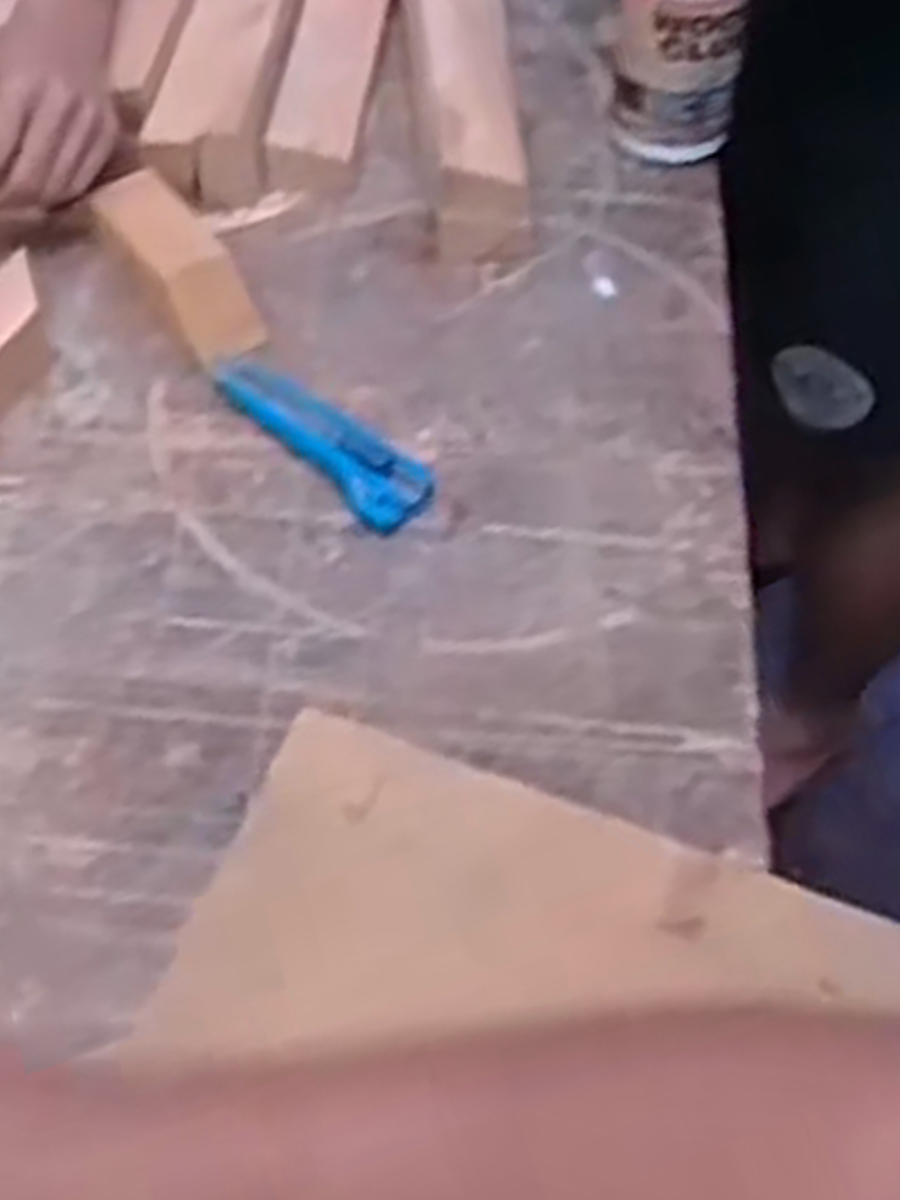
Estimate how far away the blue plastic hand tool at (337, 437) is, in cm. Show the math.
Edges: (228, 362), (407, 524)
Real span across the line of sight ~ 12.2 cm
Span in pixels = sqrt((407 - 228)**2 + (524 - 362)**2) = 241 px
Focal length ~ 1620 px
Distance from the camera = focal length * real span / span in pixels = 1620 * 12.2 / 241 = 82.0 cm
